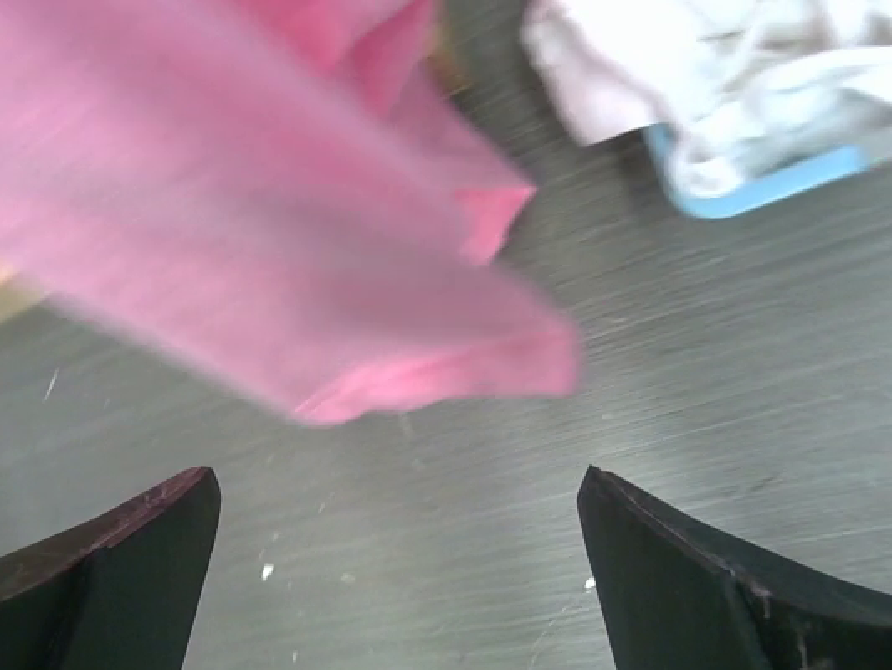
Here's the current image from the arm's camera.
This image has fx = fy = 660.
From the fingertips, how far forward (along the gripper axis) is the cloth at column 762, row 81? -> 7.1 inches
How far to the left or right of where the gripper is pointing is the cloth at column 762, row 81? -> 5.6 inches right
